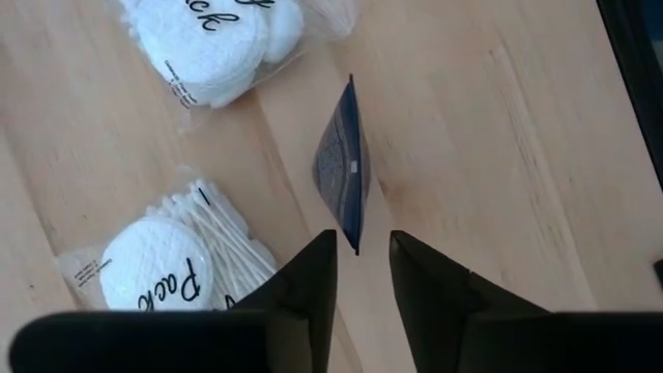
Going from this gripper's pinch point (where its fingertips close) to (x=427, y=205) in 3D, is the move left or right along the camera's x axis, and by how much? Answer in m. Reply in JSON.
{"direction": "right", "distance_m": 0.042}

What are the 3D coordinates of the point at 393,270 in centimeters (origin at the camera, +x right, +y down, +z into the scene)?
(1.8, 2.4, 10.1)

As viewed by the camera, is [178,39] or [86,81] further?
[86,81]

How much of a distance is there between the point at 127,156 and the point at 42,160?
4.7 centimetres

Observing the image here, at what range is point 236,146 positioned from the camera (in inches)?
7.29

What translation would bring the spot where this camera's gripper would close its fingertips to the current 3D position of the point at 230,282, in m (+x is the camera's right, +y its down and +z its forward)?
(-0.062, 0.027, 0.058)

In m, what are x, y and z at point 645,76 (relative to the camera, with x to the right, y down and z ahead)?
(0.176, -0.064, 0.188)

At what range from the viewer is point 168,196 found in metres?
0.18

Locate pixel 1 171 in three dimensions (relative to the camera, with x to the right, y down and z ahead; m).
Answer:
(-0.183, -0.010, 0.183)

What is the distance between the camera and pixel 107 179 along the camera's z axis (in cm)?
18.4

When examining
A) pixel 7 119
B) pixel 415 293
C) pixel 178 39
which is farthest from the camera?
pixel 7 119

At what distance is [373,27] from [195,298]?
0.17 meters

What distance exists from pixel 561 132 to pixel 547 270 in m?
0.08

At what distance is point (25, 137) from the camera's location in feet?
0.60

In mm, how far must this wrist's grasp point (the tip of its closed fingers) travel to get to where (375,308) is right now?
94

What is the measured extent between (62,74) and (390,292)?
21.8 centimetres

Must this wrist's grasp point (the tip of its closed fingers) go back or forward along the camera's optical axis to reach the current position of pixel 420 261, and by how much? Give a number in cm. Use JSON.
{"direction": "back", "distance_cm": 2.9}

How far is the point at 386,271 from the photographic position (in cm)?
18.9

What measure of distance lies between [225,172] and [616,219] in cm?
22.5

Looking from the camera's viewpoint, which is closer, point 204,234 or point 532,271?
point 204,234

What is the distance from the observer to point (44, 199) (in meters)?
0.18

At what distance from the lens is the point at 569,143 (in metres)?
0.19

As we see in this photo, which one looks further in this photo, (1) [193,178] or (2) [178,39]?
(1) [193,178]

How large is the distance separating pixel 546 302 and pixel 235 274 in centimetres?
17.5

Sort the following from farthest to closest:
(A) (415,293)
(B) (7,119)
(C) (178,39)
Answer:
(B) (7,119) → (C) (178,39) → (A) (415,293)

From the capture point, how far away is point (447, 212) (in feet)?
0.62

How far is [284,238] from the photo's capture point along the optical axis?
18.7cm
